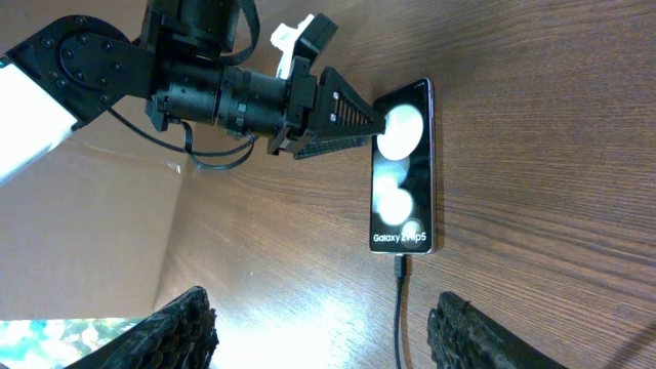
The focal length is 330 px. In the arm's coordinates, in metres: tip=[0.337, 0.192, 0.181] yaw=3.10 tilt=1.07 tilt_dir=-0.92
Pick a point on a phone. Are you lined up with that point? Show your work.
Phone: at (402, 220)
Spot straight below the gripper: (549, 299)
Gap right in the picture ≈ -0.108 m
Gap up in the picture ≈ 0.067 m
Picture right, in the arm's axes = (cos(yaw), sin(yaw)) = (cos(3.10), sin(3.10)) = (-0.999, 0.042)
Picture up, in the arm's axes = (-sin(yaw), cos(yaw)) = (-0.042, -0.999)
Move = gap right · picture right + gap up · picture up = -0.108 · (-0.999, 0.042) + 0.067 · (-0.042, -0.999) = (0.105, -0.071) m
New position = tip + move = (0.337, 0.192) + (0.105, -0.071) = (0.442, 0.121) m
Distance to move = √(0.105² + (-0.071)²) = 0.127 m
Lined up (within 0.02 m)? 0.127 ≥ 0.02, so no
